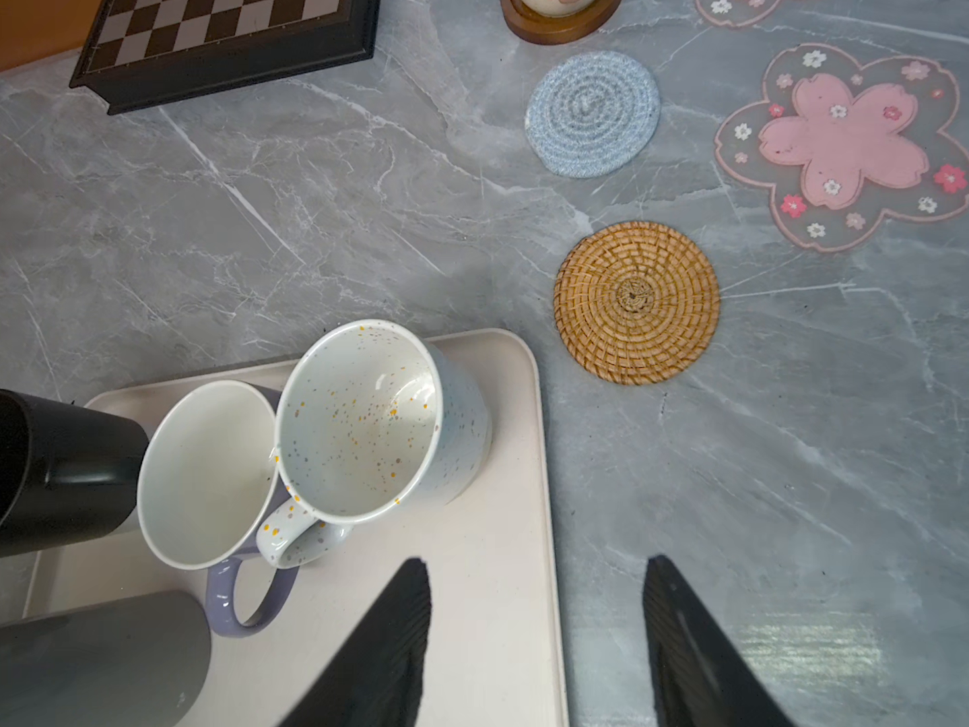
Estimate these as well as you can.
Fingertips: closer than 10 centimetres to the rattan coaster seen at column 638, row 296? nope
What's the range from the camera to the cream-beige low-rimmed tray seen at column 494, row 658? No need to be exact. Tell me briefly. 26 centimetres, roughly.
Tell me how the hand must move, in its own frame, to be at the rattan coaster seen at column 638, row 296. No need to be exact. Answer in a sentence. It's 7 centimetres right, 3 centimetres down and 21 centimetres forward.
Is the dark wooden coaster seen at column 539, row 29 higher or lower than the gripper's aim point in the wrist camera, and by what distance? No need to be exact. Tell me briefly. 12 centimetres up.
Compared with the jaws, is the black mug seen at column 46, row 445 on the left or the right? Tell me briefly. left
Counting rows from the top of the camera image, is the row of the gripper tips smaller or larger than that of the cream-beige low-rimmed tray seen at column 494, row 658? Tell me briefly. The row number is smaller for the gripper tips.
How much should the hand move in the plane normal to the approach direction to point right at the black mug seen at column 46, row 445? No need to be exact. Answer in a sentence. The alignment correction needed for the black mug seen at column 46, row 445 in the end effector's frame is 27 centimetres left and 8 centimetres down.
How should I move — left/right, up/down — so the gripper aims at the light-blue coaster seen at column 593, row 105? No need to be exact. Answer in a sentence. Go 5 centimetres right and 7 centimetres up.
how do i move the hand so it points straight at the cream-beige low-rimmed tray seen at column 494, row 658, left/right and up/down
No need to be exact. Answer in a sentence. I'd say 2 centimetres left and 19 centimetres down.
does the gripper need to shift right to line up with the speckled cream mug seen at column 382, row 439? nope
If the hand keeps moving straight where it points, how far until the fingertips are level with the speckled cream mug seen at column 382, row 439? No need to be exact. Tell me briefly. The speckled cream mug seen at column 382, row 439: 17 centimetres.
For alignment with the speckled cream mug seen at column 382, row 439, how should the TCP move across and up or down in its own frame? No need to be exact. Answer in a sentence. It's 10 centimetres left and 11 centimetres down.
